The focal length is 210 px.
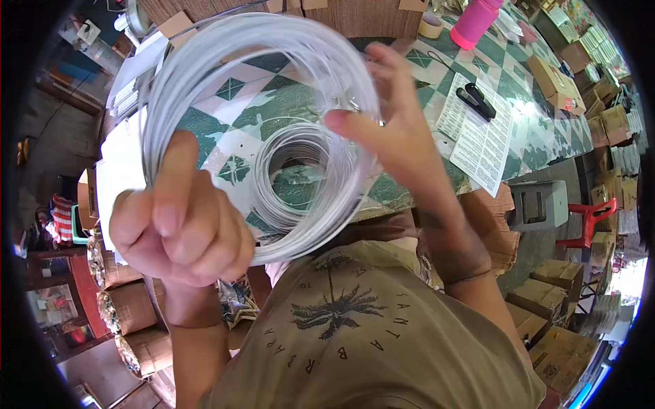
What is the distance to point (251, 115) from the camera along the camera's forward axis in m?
0.430

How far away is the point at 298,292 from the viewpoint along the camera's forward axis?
32.3cm

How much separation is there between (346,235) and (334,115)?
1.436 ft

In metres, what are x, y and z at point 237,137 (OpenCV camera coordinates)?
(-0.215, -0.141, 0.422)

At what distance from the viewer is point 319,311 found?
0.850ft

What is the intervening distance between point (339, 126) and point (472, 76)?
57.5 cm

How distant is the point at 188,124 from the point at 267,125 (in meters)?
0.231

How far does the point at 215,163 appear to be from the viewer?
41.9cm

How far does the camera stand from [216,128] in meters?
0.424

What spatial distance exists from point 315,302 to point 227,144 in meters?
0.374

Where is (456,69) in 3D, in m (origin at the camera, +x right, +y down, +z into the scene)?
(0.352, -0.373, 0.438)

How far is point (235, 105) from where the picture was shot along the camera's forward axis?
0.432 metres

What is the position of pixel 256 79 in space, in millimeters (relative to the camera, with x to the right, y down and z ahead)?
(-191, -300, 437)

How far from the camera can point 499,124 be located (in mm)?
429

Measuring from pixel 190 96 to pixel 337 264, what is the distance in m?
0.566

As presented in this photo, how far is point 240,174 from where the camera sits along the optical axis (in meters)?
0.418

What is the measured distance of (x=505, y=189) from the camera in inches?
26.94

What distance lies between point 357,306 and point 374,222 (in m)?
0.330
